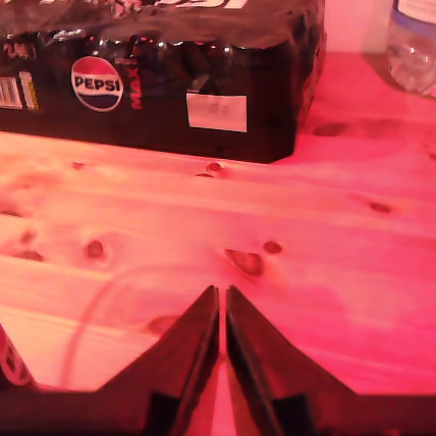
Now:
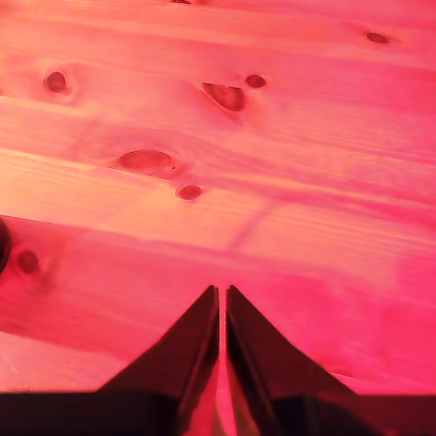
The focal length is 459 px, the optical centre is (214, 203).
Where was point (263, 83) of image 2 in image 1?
[279, 249]
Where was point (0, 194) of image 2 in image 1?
[39, 360]
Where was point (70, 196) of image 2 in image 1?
[103, 362]
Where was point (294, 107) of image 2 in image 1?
[309, 273]
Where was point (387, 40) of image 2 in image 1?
[389, 209]
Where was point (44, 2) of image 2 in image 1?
[87, 176]
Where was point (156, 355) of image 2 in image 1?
on the gripper
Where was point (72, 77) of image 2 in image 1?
[109, 245]
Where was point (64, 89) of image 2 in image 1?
[102, 256]
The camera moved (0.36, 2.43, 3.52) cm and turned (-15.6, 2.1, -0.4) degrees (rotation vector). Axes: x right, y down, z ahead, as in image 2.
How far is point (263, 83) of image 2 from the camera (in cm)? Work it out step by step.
Same point in image 1: (279, 249)
Lens distortion: small
Corrected for the turn = (279, 249) rotated by (15.6, -2.1, 0.4) degrees = (262, 124)
Parallax in y = 124 - 83 = 41 px
Pixels from centre = 124 - 203 = -79 px
Depth = (focal length · move down - pixels from centre · move ahead) / parallax = (459 · 2.43 - (-79) · 3.52) / 41 = (1115.37 - (-278.08)) / 41 = 1393.45 / 41 = 34.0 cm
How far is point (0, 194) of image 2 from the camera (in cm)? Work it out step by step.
Same point in image 1: (39, 360)
Lens distortion: small
Corrected for the turn = (39, 360) rotated by (15.6, -2.1, 0.4) degrees = (29, 229)
Parallax in y = 229 - 194 = 35 px
Pixels from centre = 229 - 203 = 26 px
Depth = (focal length · move down - pixels from centre · move ahead) / parallax = (459 · 2.43 - 26 · 3.52) / 35 = (1115.37 - 91.52) / 35 = 1023.85 / 35 = 29.3 cm
